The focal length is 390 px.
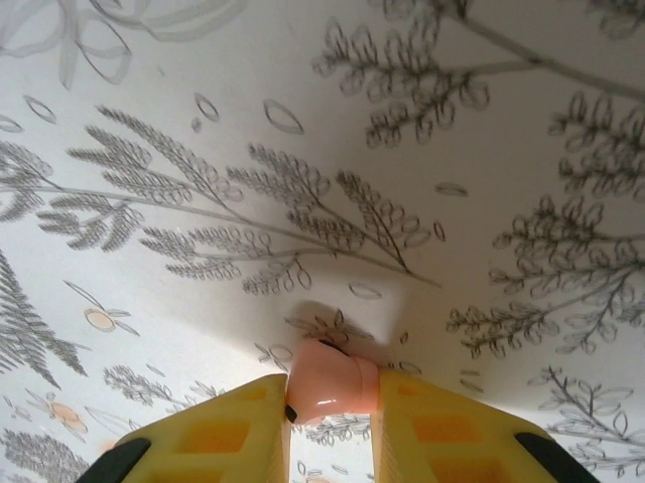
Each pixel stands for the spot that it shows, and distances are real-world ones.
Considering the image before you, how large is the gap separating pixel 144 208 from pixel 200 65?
0.109ft

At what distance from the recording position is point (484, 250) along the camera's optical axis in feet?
0.223

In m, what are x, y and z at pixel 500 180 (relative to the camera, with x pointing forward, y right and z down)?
(0.061, 0.027, -0.009)

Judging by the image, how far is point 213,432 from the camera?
0.234 feet

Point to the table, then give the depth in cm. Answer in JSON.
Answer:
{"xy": [302, 152], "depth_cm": 6.6}

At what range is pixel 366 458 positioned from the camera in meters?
0.115

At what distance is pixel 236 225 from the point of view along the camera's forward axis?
77mm

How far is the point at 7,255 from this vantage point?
0.328 ft

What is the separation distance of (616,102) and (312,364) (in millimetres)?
69

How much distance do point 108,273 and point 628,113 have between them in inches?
4.15

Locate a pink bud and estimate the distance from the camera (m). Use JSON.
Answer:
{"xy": [332, 379], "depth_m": 0.081}

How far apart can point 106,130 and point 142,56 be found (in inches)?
0.67

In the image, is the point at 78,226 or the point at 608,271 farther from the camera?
the point at 78,226

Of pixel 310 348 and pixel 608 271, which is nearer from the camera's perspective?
pixel 608 271

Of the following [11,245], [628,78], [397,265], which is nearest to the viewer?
[628,78]

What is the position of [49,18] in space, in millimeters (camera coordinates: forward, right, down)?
(63, -44, -36)

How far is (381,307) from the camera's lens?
81 millimetres

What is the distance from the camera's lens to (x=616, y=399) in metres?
0.080

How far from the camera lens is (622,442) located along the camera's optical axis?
0.086 meters
